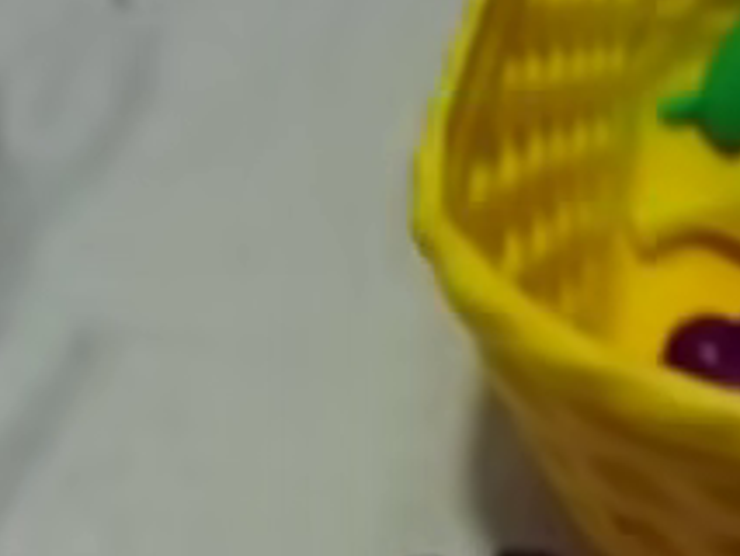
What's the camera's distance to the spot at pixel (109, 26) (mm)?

The depth is 431 millimeters.

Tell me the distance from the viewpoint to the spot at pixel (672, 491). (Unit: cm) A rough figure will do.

Depth: 21 centimeters.

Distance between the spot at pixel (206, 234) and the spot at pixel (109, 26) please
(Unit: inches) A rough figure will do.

Close to 4 inches.

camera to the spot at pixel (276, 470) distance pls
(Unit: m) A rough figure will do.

0.31 meters or so.

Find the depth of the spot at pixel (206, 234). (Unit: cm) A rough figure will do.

Roughly 37 centimeters from the viewpoint.

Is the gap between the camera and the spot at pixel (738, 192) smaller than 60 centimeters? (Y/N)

Y.

